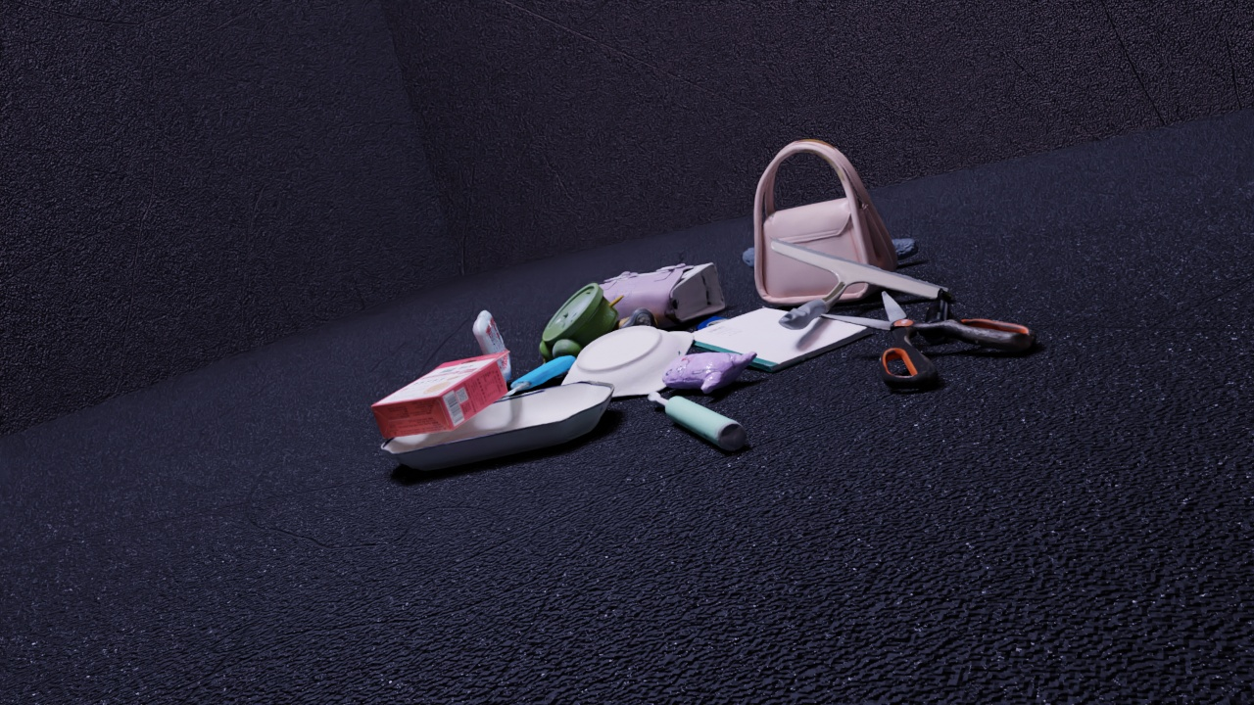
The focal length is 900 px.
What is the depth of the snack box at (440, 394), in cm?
102.3
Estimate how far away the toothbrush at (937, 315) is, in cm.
103.5
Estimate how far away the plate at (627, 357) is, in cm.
112.4
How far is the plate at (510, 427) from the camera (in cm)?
99.6
